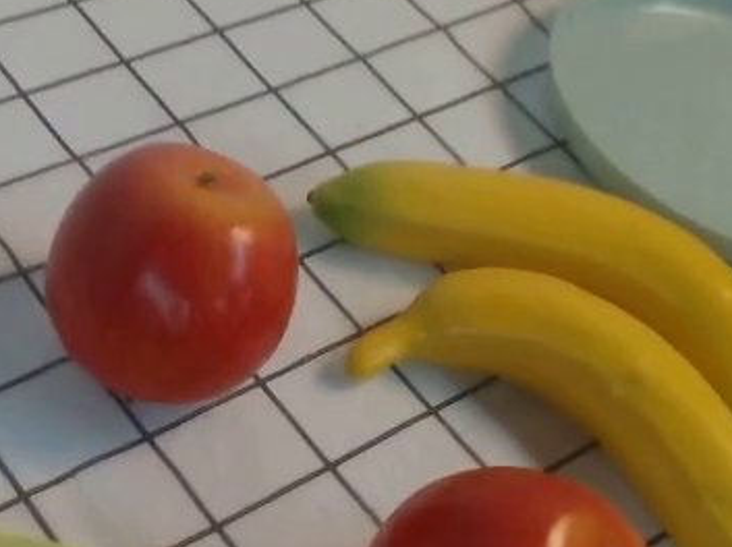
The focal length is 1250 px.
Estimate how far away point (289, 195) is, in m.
0.500
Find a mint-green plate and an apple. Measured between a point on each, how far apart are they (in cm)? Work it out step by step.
Mint-green plate: pixel (716, 96), depth ≈ 57.0 cm
Apple: pixel (173, 268), depth ≈ 37.0 cm
Difference in the image plane ≈ 26.3 cm
Depth difference = 57.0 - 37.0 = 20.0 cm
Straight-line distance = √(difference in the image plane² + depth difference²) = √(26.3² + 20.0²) = 33.0 cm
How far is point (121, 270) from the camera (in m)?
0.375
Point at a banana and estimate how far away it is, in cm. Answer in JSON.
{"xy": [527, 328], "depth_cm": 42.2}
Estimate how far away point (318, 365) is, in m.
0.453
